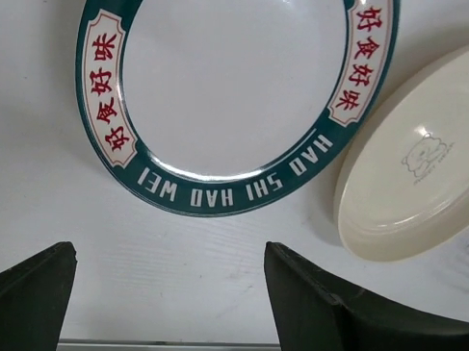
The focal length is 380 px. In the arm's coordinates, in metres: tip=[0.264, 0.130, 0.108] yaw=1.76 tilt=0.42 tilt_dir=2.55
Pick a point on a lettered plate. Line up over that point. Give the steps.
Lettered plate: at (224, 86)
Going straight down, the gripper lands at: (130, 166)
Offset right in the picture: about 0.058 m
Offset up in the picture: about 0.036 m
Picture right, in the arm's axes = (cos(yaw), sin(yaw)) = (cos(1.76), sin(1.76)) = (-0.188, 0.982)
Picture up, in the arm's axes = (-sin(yaw), cos(yaw)) = (-0.982, -0.188)
Move = offset right * picture right + offset up * picture up = 0.058 * (-0.188, 0.982) + 0.036 * (-0.982, -0.188) = (-0.046, 0.050) m
New position = tip + move = (0.264, 0.130) + (-0.046, 0.050) = (0.218, 0.180) m
Distance to move = sqrt((-0.046)^2 + 0.050^2) = 0.068 m
Lined up before moving (within 0.02 m)? 0.068 >= 0.02, so no
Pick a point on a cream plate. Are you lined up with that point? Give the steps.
Cream plate: at (411, 189)
Going straight down, the gripper lands at: (130, 166)
Offset right in the picture: about 0.247 m
Offset up in the picture: about -0.073 m
Picture right, in the arm's axes = (cos(yaw), sin(yaw)) = (cos(1.76), sin(1.76)) = (-0.188, 0.982)
Picture up, in the arm's axes = (-sin(yaw), cos(yaw)) = (-0.982, -0.188)
Move = offset right * picture right + offset up * picture up = 0.247 * (-0.188, 0.982) + (-0.073) * (-0.982, -0.188) = (0.025, 0.256) m
New position = tip + move = (0.264, 0.130) + (0.025, 0.256) = (0.289, 0.386) m
Distance to move = sqrt(0.025^2 + 0.256^2) = 0.257 m
Lined up (within 0.02 m)? 0.257 >= 0.02, so no
